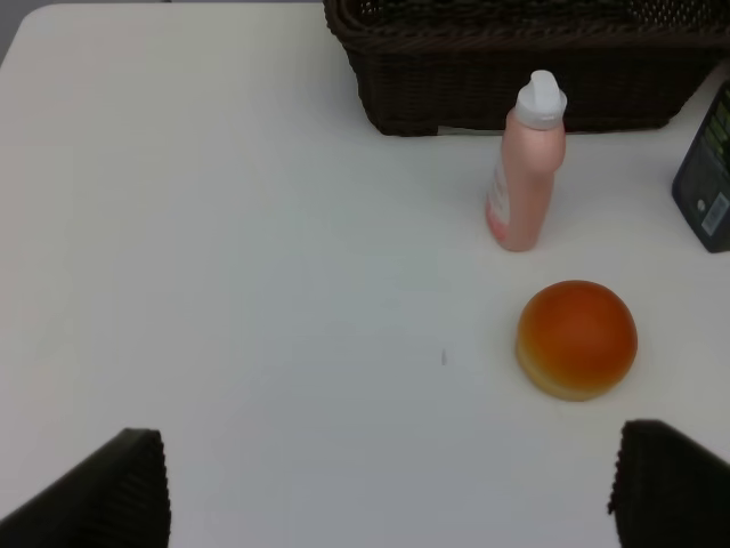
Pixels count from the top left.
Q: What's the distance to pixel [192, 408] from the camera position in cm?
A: 41.1 centimetres
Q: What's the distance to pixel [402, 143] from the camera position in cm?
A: 54.0 centimetres
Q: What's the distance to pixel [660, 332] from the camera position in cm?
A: 44.4 centimetres
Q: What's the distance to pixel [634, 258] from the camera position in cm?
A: 47.8 centimetres
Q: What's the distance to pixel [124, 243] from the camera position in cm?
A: 48.0 centimetres
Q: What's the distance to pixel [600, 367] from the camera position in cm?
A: 38.5 centimetres
